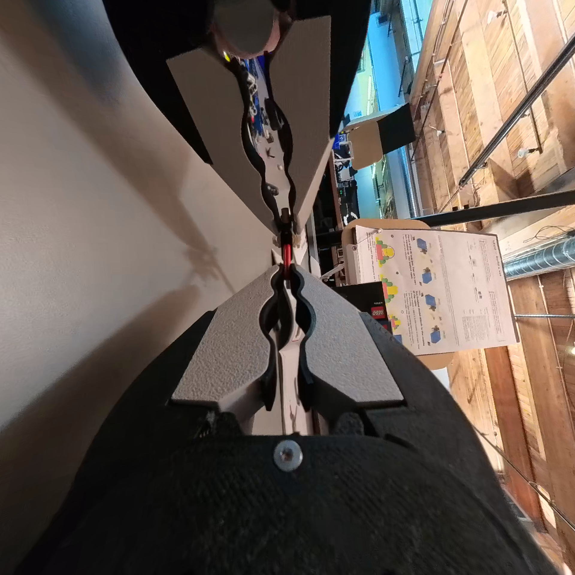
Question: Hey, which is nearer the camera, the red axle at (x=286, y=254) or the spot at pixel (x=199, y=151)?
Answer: the spot at pixel (x=199, y=151)

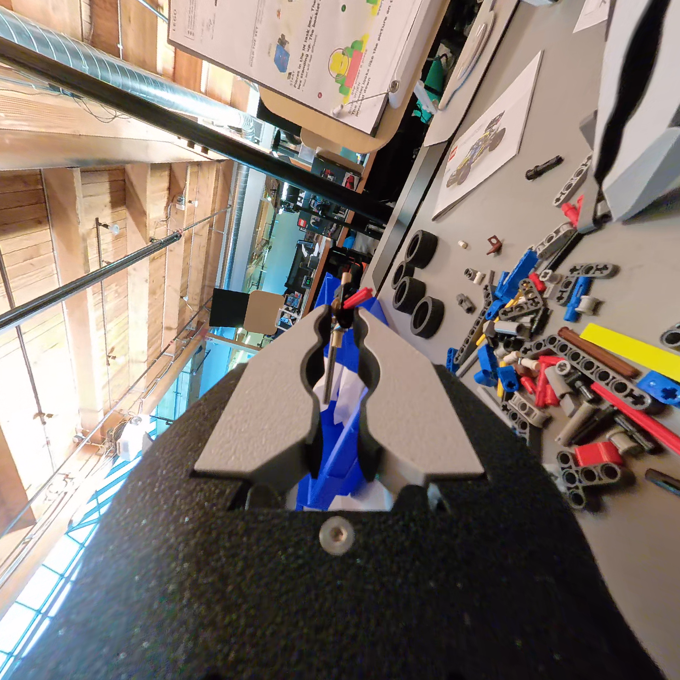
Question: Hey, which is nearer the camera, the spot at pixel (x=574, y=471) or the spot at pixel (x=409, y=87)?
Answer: the spot at pixel (x=574, y=471)

